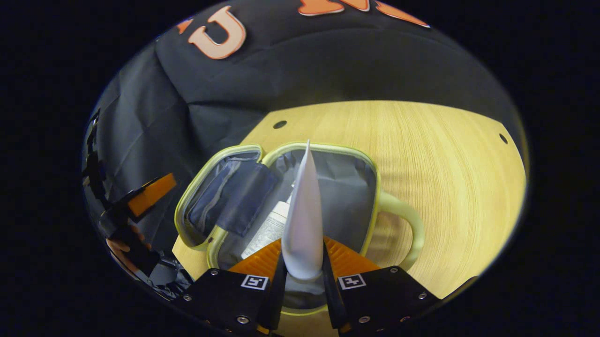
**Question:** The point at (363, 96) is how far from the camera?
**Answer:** Approximately 39.3 centimetres.

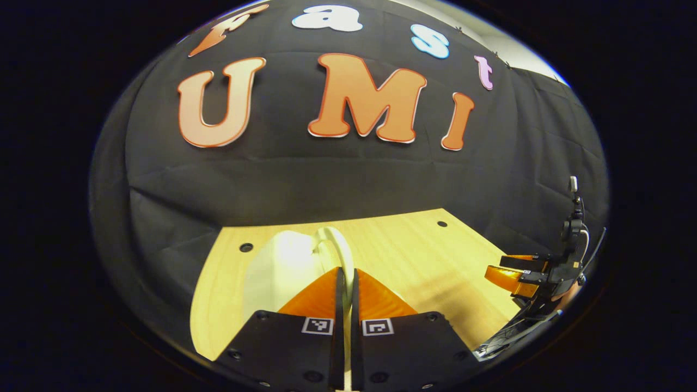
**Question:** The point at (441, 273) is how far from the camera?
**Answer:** Approximately 51.0 centimetres.

